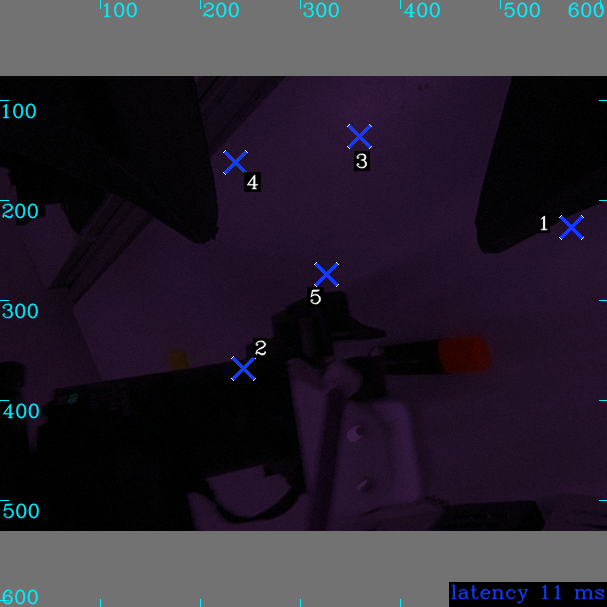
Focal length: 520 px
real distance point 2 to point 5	212 mm
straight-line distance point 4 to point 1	318 mm
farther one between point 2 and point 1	Point 1
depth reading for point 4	510 mm
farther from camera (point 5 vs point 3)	Point 5
